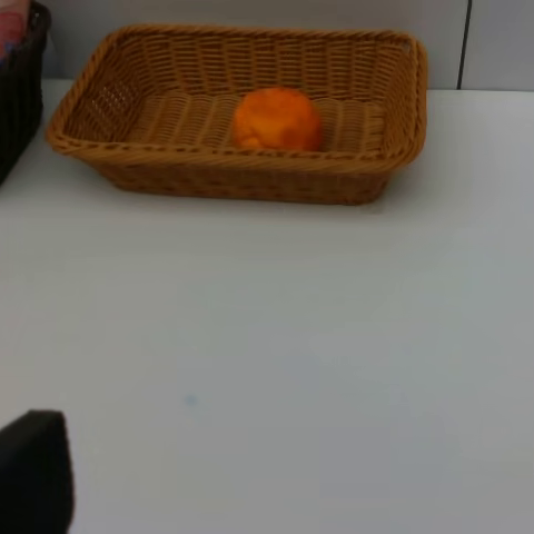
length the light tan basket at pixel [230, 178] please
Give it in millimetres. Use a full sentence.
The actual length of the light tan basket at pixel [230, 178] is close to 297 mm.
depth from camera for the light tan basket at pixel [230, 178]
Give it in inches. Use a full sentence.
The distance from the camera to the light tan basket at pixel [230, 178] is 21.1 in.
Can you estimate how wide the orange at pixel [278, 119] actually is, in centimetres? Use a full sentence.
For the orange at pixel [278, 119], the width is 7.2 cm.
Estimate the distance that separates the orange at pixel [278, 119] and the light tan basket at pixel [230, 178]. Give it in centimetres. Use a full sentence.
A string stretched from the orange at pixel [278, 119] to the light tan basket at pixel [230, 178] would measure 6.0 cm.
